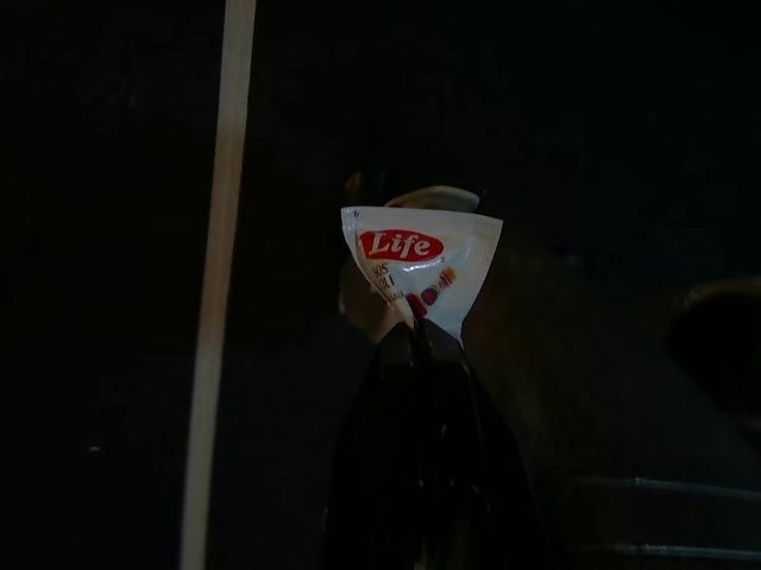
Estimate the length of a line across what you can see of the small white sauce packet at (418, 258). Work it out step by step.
True size ≈ 3.8 cm
Endpoints: (343, 232), (483, 282)
Apparent size = sqrt((483 - 343)^2 + (282 - 232)^2) = 149 px
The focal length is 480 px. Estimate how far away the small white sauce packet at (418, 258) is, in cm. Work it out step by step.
Distance = focal length * true size / apparent size = 480 * 3.8 / 149 = 12.2 cm
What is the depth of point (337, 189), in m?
0.534
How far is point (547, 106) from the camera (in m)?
0.576
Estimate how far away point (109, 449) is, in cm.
54.7
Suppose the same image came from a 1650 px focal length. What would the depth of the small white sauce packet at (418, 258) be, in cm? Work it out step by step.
Distance = focal length * true size / apparent size = 1650 * 3.8 / 149 = 42.1 cm
